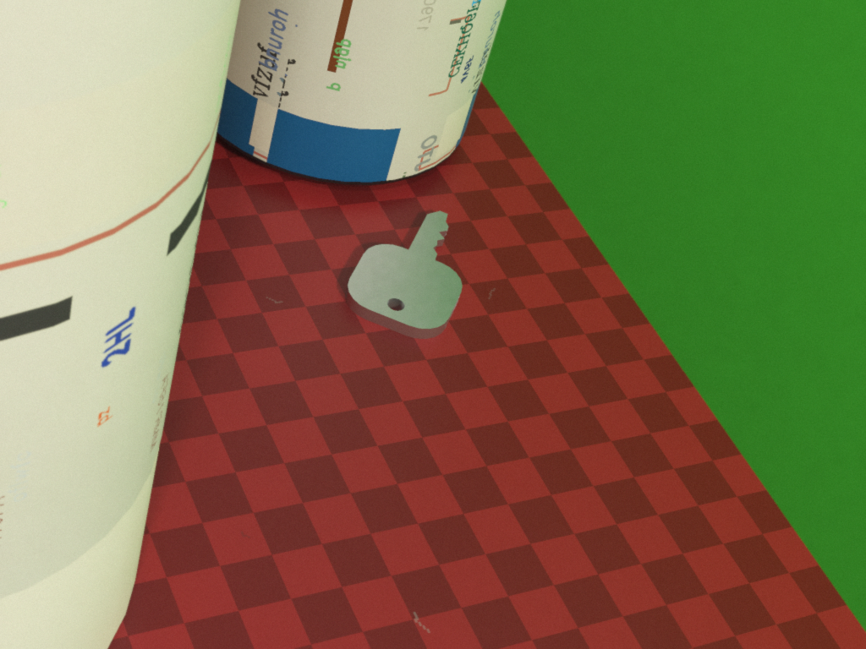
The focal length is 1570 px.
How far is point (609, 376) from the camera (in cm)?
35.7
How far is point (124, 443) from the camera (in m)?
0.230
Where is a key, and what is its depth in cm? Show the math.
Position in the image: (407, 284)
Opposite edges: (366, 250), (461, 288)
Size in the image = √((461 - 366)² + (288 - 250)²) = 102 px
Real size ≈ 2.4 cm
Distance from the camera = focal length × real size / size in the image = 1570 × 2.4 / 102 = 36.9 cm
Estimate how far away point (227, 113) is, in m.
0.373
